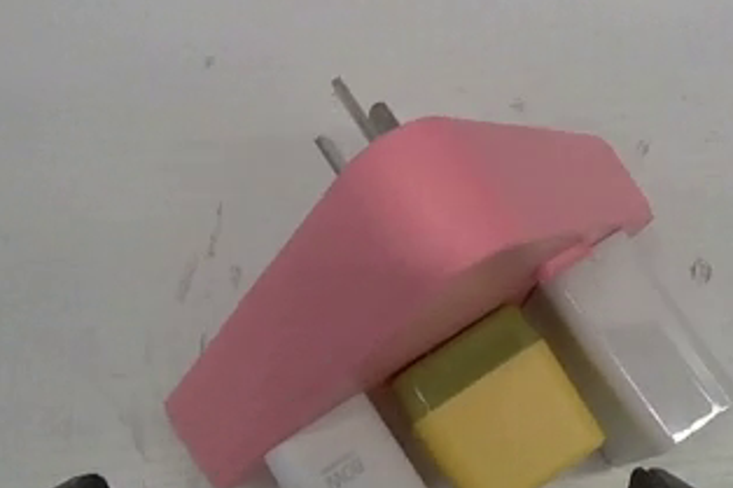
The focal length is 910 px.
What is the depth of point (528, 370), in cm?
23.4
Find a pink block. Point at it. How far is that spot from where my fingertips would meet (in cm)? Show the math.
Where the fingertips would meet: at (371, 485), depth: about 14.8 cm
Pink block: at (435, 232), depth: about 16.7 cm
Forward = object depth - fingertip depth = 16.7 - 14.8 = 1.9 cm
Right of the fingertips: about 1.1 cm
Down from the fingertips: about -4.3 cm
Straight-line distance = sqrt(forward^2 + right^2 + down^2) = sqrt(1.9^2 + 1.1^2 + (-4.3)^2) = 4.8 cm
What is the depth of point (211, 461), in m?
0.247
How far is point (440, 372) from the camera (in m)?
0.234
